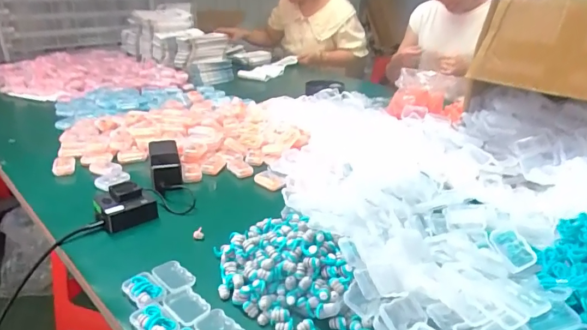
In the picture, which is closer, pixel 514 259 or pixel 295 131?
pixel 514 259

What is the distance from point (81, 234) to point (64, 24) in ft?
5.855

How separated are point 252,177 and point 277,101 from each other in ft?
1.079

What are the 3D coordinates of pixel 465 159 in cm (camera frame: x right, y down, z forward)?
(32.5, -1.0, 78.4)

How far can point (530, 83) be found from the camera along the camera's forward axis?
743 millimetres

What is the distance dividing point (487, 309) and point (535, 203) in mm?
297

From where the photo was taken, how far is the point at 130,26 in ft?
5.801

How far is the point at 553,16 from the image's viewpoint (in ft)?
2.434

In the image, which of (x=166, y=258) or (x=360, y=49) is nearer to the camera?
(x=166, y=258)

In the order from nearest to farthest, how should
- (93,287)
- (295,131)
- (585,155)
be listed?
(93,287), (585,155), (295,131)

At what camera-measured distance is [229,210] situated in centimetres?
70.2

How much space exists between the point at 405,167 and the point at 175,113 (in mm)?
578

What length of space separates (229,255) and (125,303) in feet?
0.452

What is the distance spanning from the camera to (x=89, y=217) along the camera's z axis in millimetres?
637

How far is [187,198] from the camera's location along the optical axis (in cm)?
72.1

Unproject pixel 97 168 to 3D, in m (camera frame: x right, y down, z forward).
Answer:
(-0.387, 0.007, 0.818)

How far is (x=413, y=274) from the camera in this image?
46.3 cm

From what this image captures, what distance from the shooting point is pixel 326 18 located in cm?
154.7

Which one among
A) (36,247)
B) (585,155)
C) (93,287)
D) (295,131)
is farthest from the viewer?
(36,247)

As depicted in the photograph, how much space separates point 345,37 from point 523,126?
1021 mm

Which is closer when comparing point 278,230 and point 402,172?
point 278,230

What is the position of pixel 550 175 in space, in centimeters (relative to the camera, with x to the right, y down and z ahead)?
(39.0, 1.7, 63.3)

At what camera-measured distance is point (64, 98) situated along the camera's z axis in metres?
1.278
